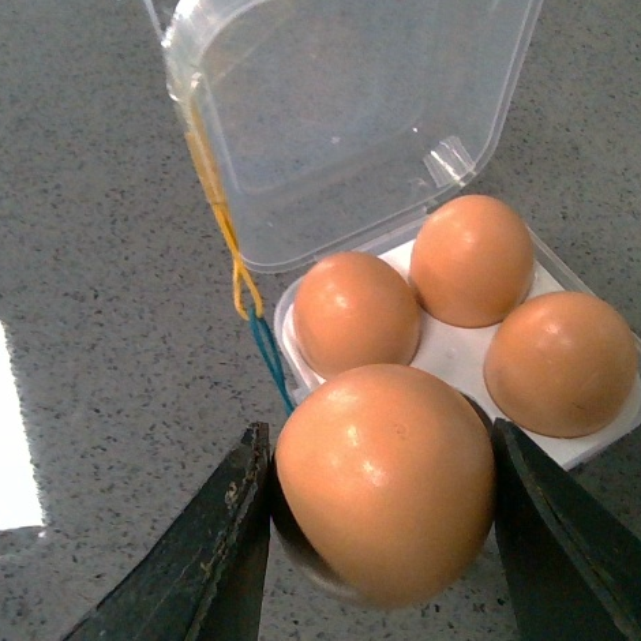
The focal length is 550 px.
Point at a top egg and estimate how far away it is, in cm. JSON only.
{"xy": [473, 262], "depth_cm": 17.5}
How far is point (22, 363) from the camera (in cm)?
23.3
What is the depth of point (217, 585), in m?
0.064
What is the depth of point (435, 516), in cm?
8.0
